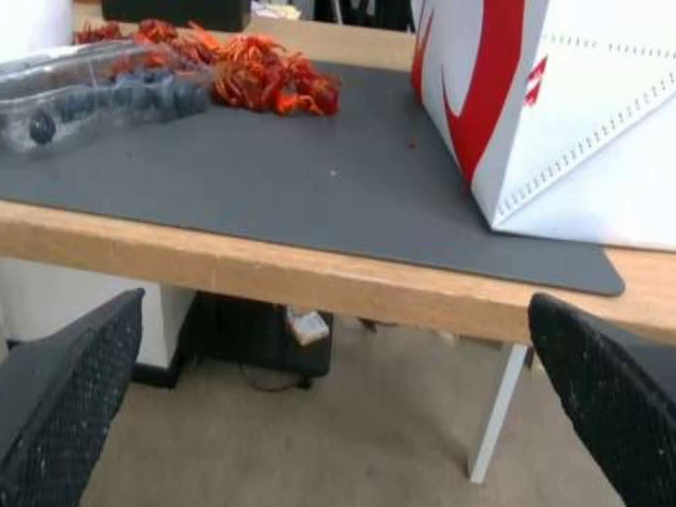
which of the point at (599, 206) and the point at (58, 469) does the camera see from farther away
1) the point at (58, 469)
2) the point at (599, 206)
2) the point at (599, 206)
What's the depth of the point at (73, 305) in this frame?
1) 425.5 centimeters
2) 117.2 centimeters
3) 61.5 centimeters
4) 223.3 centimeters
2) 117.2 centimeters
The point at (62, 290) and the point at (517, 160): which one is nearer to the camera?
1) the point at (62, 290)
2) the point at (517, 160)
2) the point at (517, 160)
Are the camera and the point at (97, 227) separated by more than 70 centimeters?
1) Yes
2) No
2) No
